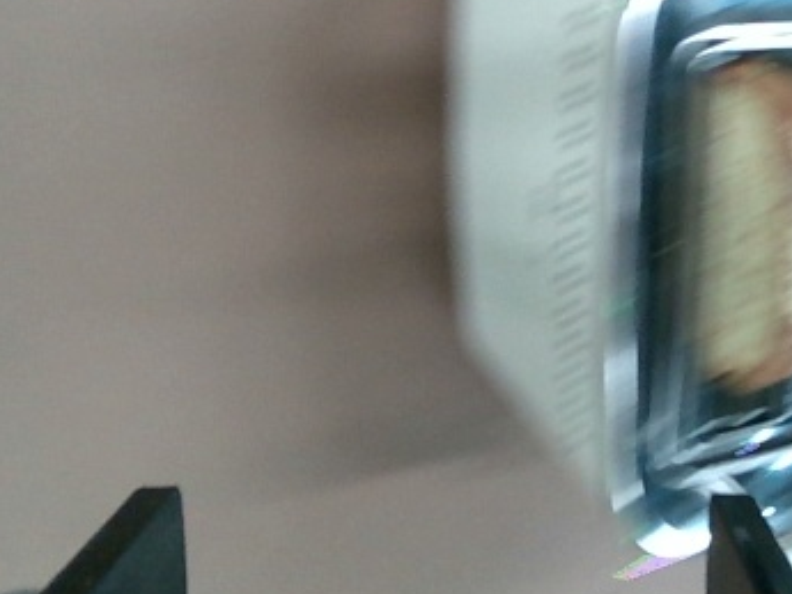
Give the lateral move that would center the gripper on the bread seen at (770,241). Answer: Right 0.100 m
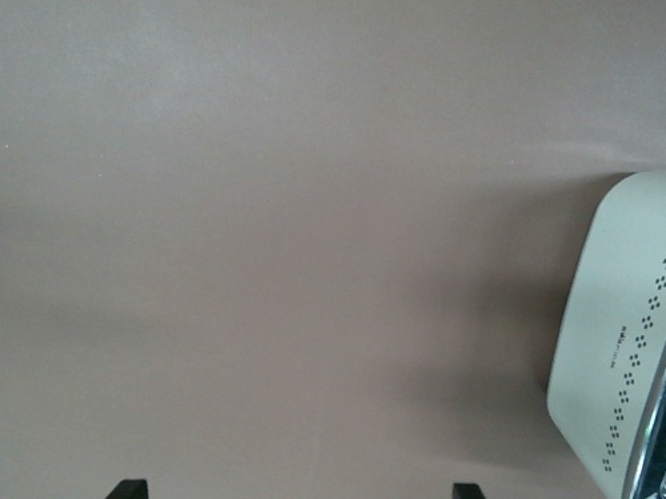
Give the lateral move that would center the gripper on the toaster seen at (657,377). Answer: Right 0.206 m
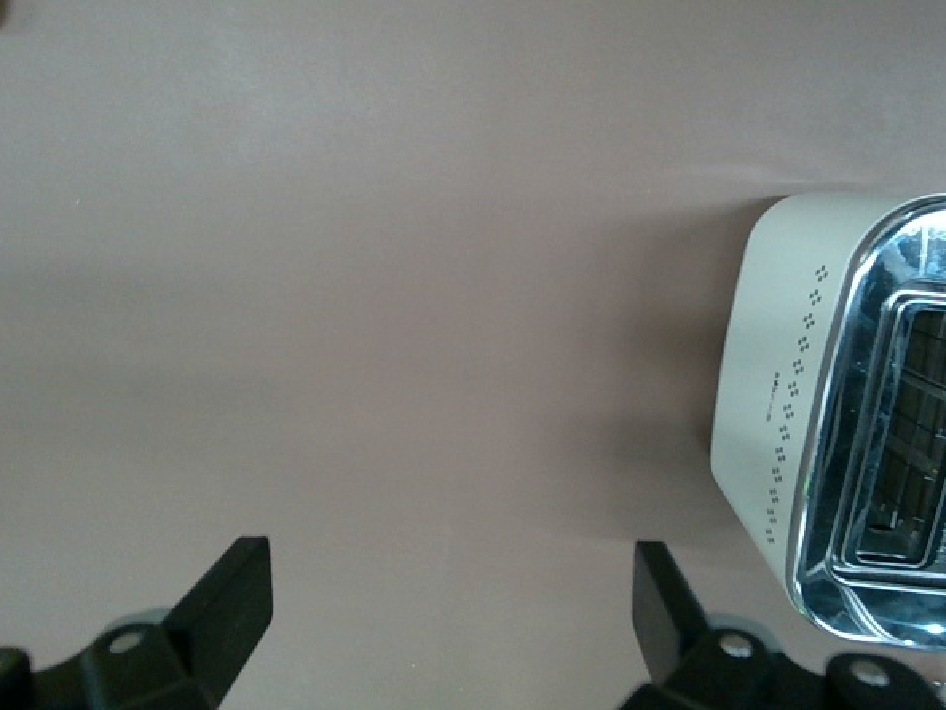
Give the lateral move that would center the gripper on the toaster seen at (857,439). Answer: Right 0.197 m
